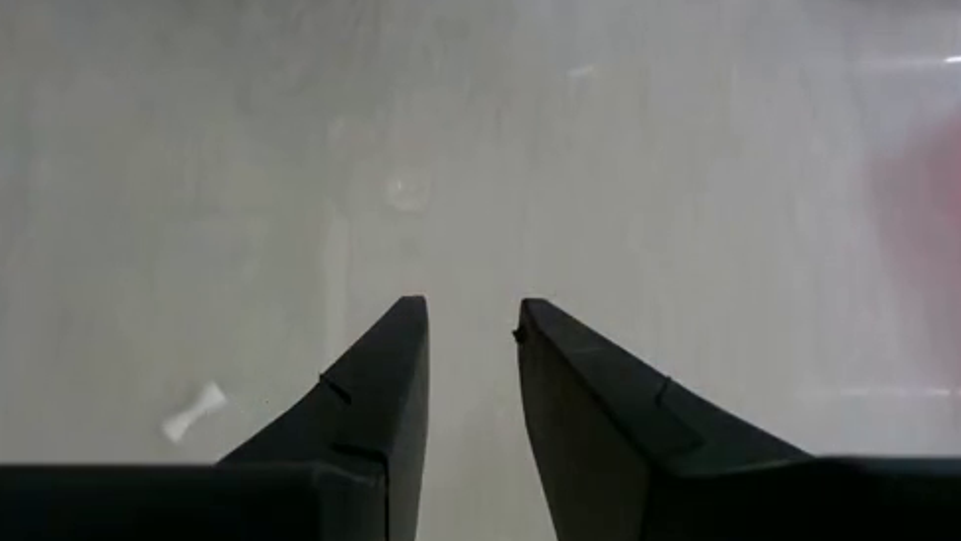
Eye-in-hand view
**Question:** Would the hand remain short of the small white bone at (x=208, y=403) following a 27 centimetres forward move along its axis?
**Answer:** No

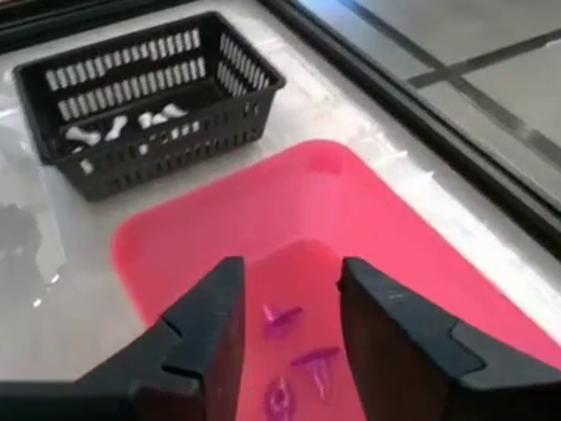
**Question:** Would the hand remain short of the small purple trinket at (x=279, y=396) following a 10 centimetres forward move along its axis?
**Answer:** No

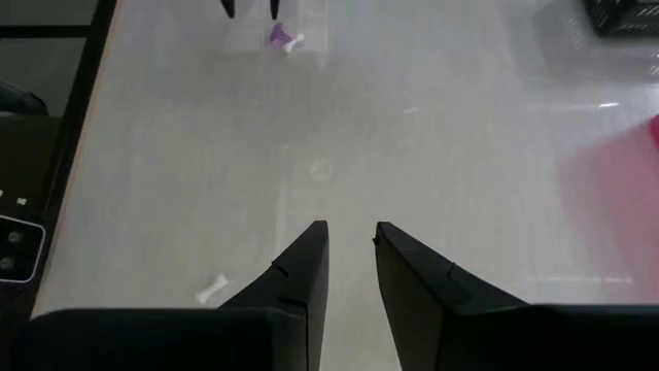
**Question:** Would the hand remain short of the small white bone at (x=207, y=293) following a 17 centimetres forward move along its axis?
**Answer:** No

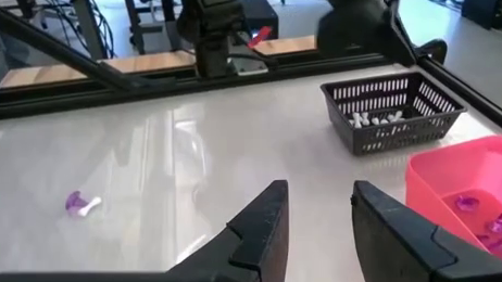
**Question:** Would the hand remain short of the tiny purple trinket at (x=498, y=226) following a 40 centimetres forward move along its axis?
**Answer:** No

